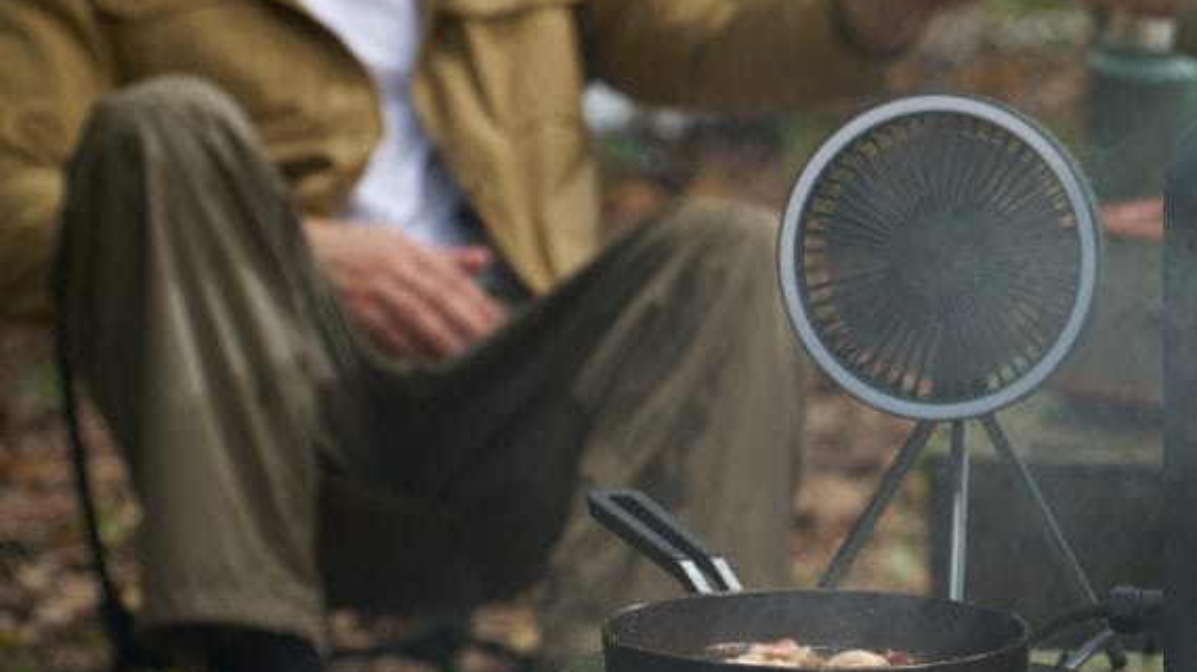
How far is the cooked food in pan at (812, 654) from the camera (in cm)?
445.2
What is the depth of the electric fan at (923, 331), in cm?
456.0
